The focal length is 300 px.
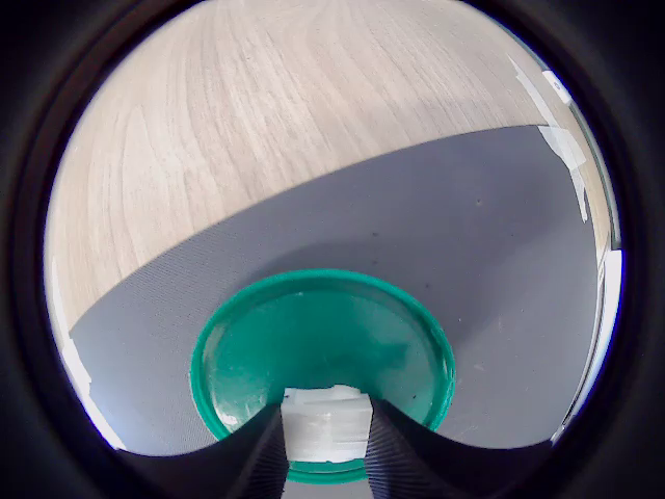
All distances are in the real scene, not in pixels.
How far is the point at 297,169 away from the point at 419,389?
7.9cm

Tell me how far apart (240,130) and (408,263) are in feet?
0.224

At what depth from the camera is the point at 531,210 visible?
3.62 inches

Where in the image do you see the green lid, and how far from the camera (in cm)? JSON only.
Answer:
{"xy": [322, 334], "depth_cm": 8.1}

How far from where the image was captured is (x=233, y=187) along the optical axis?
82 mm

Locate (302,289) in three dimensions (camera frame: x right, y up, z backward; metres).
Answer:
(-0.009, -0.009, -0.080)

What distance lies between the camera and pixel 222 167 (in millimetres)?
82

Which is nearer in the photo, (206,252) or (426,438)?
(426,438)

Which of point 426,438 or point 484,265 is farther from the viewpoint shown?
point 484,265

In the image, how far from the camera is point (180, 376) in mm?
79

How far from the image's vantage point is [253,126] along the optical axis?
83mm

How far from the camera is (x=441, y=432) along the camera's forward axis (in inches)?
3.45

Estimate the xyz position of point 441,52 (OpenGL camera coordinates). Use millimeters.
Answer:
(52, 101, -91)

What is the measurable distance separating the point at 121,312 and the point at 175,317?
31 mm

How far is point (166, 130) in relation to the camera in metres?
0.079

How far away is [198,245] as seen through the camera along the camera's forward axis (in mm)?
80

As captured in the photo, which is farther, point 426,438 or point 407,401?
point 407,401

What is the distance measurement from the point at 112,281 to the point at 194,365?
0.050 metres

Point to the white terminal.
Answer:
(326, 431)
